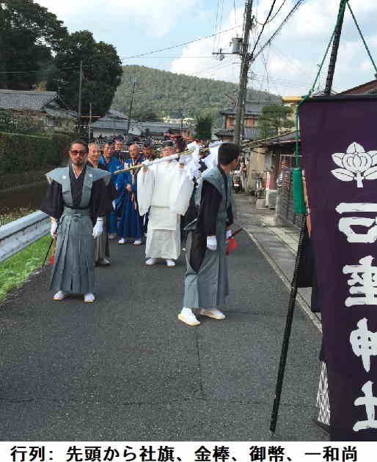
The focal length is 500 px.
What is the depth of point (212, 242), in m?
5.44
